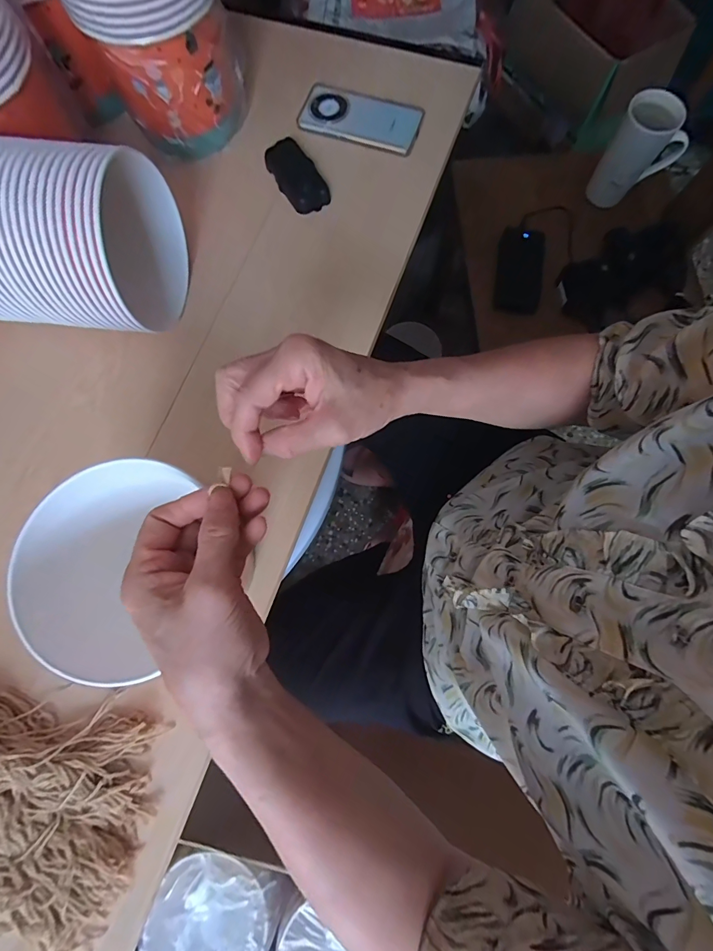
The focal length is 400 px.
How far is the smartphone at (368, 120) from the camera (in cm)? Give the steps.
Opposite edges: (303, 105), (418, 134)
Real size across the line of sight ≈ 16.5 cm
Size in the image = √((418 − 303)² + (134 − 105)²) = 119 px
Depth = focal length × real size / size in the image = 400 × 16.5 / 119 = 55.5 cm
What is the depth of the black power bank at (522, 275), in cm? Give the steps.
Opposite edges: (523, 226), (515, 314)
Real size across the line of sight ≈ 16.0 cm
Size in the image = √((523 − 515)² + (314 − 226)²) = 88 px
Depth = focal length × real size / size in the image = 400 × 16.0 / 88 = 72.7 cm
